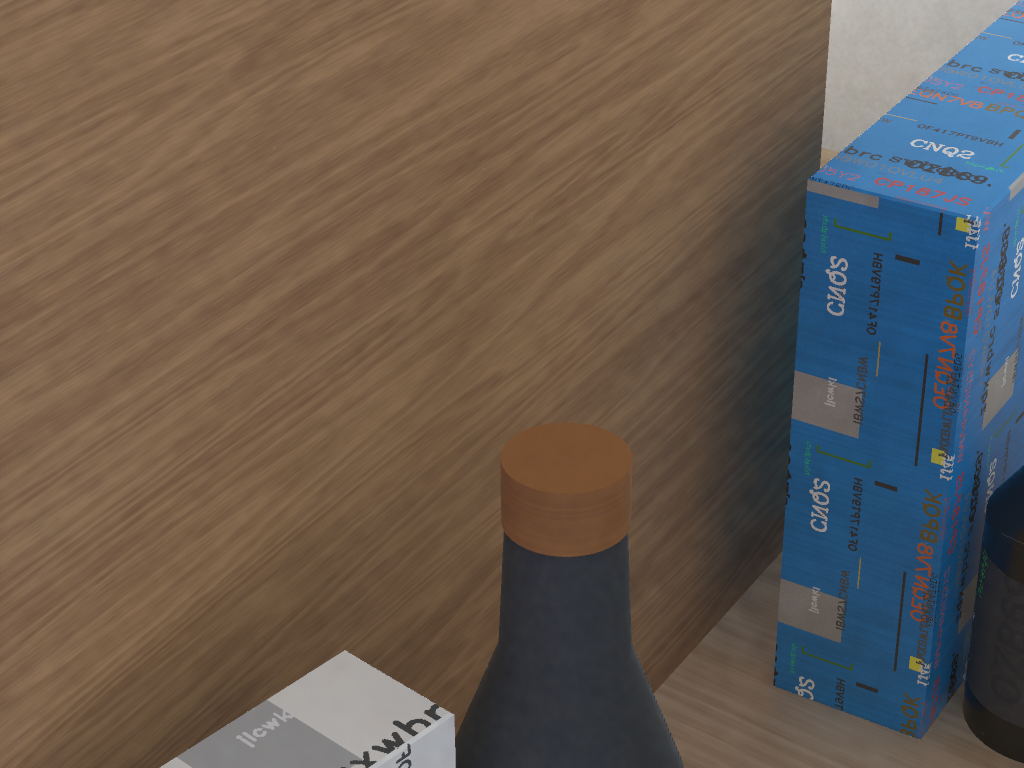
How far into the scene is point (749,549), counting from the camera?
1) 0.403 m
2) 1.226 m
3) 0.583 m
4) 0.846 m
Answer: 4
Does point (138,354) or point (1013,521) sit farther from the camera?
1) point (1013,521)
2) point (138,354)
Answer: 1
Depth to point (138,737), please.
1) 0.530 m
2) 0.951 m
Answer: 1
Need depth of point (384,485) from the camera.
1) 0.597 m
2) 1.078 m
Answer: 1
